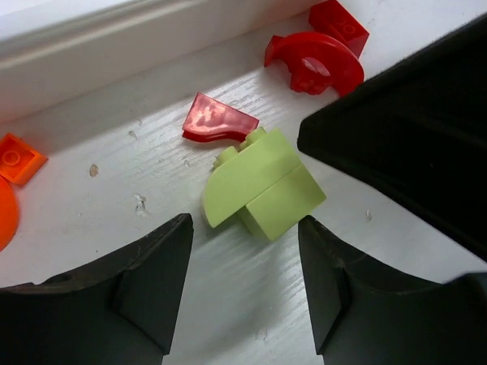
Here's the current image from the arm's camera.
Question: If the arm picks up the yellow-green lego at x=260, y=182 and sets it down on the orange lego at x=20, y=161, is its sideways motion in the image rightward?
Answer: No

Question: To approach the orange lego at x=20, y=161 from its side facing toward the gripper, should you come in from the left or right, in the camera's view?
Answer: Right

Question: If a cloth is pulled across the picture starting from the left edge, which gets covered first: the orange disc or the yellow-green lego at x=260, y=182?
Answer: The orange disc

